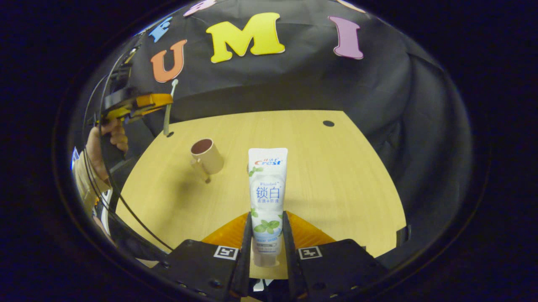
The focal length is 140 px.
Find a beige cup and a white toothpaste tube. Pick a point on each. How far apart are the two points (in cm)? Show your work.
Beige cup: at (207, 156), depth ≈ 36.2 cm
White toothpaste tube: at (268, 184), depth ≈ 11.7 cm
Gap in the image plane ≈ 18.3 cm
Depth gap = 36.2 − 11.7 = 24.5 cm
Total distance = √(gap in the image plane² + depth gap²) = √(18.3² + 24.5²) = 30.6 cm
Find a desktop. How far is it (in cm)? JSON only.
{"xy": [336, 175], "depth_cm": 37.1}
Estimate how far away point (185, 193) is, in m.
0.36
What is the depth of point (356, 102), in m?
0.57
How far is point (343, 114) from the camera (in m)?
0.63
